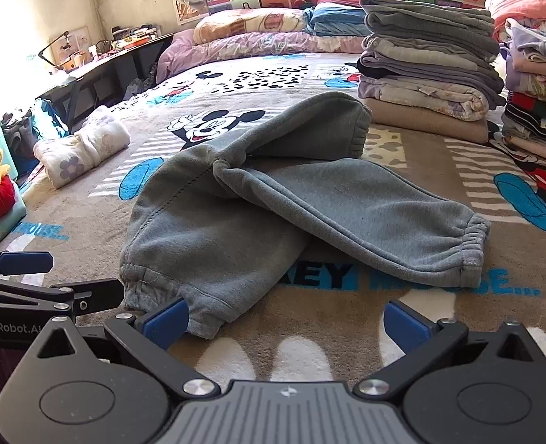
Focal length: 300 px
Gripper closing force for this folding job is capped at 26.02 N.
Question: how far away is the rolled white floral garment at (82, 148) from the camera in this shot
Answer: 52.5 cm.

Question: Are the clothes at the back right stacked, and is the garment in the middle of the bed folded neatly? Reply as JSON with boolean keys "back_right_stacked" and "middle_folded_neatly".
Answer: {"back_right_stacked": true, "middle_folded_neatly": false}

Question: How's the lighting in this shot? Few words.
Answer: Bright, evenly lit indoors

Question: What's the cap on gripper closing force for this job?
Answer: The gripper closing force is capped at 26.02 N.

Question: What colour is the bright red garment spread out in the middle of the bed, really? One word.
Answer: Grey

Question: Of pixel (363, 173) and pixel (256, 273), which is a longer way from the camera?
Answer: Pixel (363, 173).

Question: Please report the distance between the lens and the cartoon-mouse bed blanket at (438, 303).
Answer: 22.6 cm.

